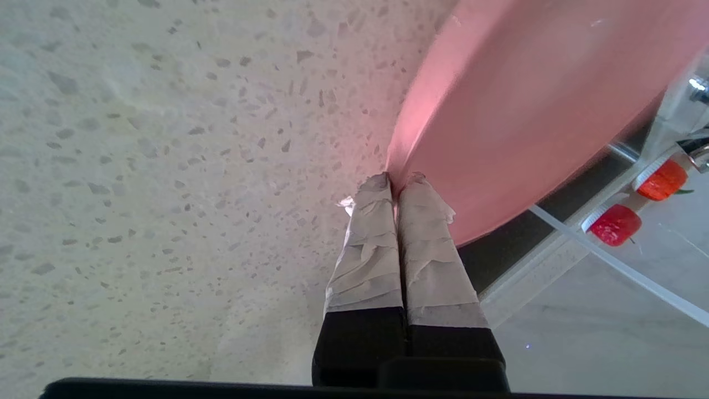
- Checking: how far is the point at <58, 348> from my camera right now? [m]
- Measured from the camera, the point at <58, 348> is 0.133 m away.
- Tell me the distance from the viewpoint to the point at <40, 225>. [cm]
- The point at <40, 225> has a depth from the camera of 9.5 cm.
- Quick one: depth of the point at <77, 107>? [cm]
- The point at <77, 107> lies at roughly 8.0 cm from the camera.
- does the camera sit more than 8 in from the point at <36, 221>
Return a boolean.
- False
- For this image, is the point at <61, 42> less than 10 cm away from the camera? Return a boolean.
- True
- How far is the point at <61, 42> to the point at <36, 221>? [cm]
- The vector from the point at <61, 42> to the point at <36, 221> has a length of 5.0 cm.
